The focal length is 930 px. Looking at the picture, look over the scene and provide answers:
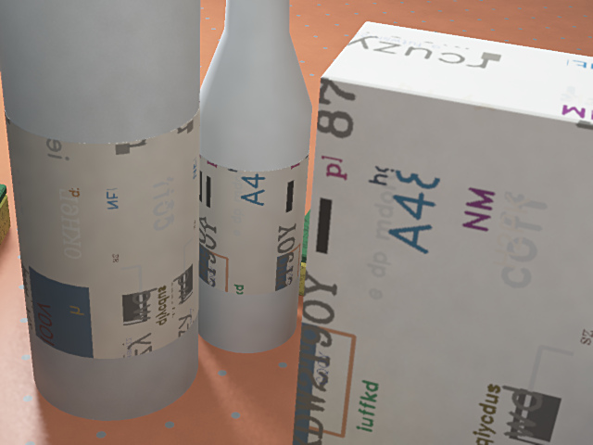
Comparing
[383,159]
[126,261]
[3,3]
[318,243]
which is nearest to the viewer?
[383,159]

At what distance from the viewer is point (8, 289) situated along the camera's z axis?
56.2 centimetres

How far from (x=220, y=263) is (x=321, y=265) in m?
0.170

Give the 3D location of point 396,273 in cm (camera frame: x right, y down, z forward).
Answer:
(3.5, 1.8, 32.6)

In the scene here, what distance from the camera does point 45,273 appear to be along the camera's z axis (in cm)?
43.3

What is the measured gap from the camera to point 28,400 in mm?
480

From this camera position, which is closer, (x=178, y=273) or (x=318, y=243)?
(x=318, y=243)

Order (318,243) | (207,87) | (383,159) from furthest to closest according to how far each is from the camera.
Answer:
(207,87) → (318,243) → (383,159)

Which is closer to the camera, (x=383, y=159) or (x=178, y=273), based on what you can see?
(x=383, y=159)

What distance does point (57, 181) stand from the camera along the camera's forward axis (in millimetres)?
403

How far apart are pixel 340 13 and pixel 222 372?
2.076 ft

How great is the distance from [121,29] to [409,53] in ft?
0.392

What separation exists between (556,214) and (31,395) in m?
0.303

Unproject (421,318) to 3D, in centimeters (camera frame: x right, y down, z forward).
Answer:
(4.4, 3.4, 33.2)

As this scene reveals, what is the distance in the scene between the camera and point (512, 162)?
0.293 m

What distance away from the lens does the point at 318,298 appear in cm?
34.2

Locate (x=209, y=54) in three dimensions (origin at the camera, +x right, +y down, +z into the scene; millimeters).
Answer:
(-85, -165, 917)

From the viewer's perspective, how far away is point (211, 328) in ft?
1.713

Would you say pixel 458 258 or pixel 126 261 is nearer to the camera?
pixel 458 258

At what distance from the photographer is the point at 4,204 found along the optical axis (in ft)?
1.975

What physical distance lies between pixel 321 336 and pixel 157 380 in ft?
0.484

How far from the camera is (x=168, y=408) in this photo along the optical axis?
0.481 meters

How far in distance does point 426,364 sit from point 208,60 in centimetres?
61.2
